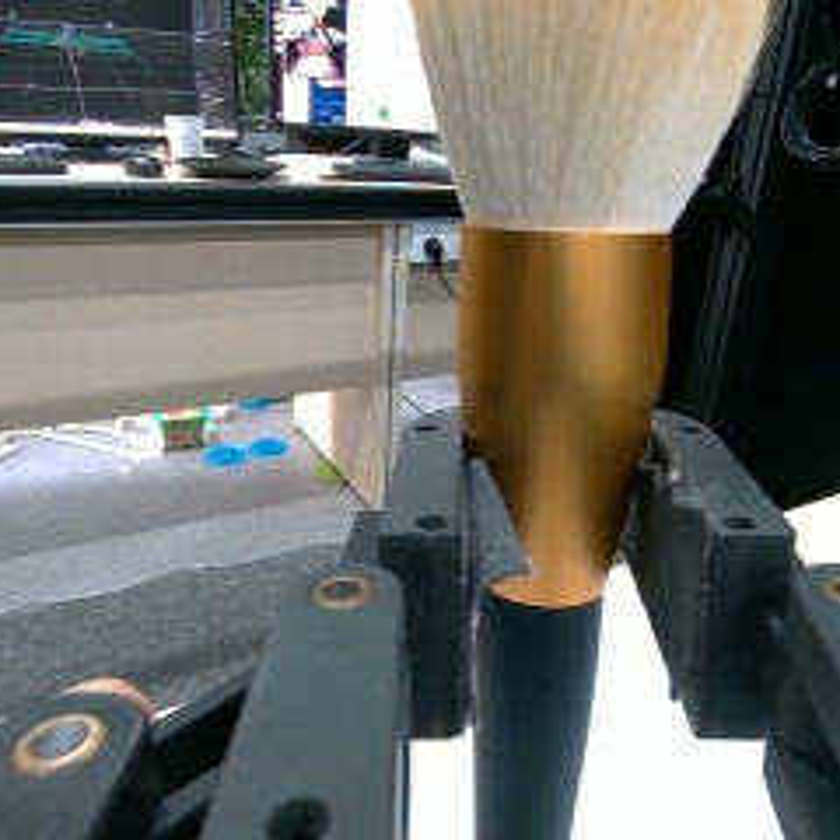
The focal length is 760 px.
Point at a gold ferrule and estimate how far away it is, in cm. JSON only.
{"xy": [565, 292], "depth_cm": 9.0}
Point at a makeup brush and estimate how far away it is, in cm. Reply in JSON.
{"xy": [586, 89], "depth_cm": 8.1}
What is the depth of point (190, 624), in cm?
141.3
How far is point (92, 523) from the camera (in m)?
1.718
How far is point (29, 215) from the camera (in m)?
0.847
